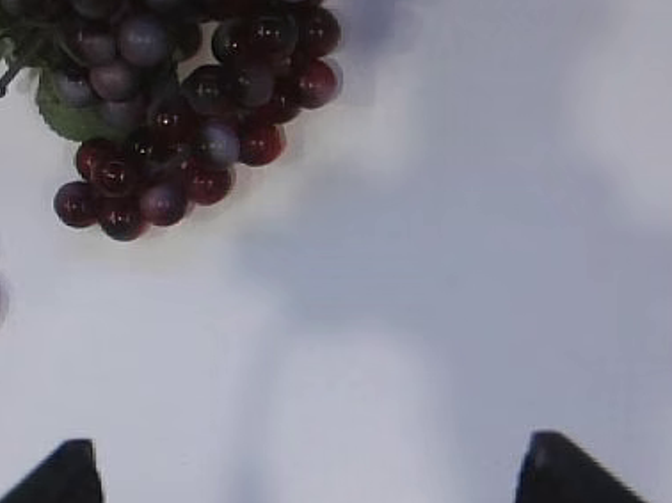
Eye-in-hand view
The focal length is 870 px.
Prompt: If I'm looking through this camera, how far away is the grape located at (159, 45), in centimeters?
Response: approx. 30.7 cm

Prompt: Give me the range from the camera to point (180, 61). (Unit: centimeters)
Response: approx. 35.4 cm

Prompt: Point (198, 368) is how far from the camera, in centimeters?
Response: approx. 34.0 cm

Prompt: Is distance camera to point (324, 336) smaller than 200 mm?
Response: nope

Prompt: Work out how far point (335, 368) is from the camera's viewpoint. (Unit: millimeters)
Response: approx. 334 mm

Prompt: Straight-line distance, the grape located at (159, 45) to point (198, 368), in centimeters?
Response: approx. 12.3 cm

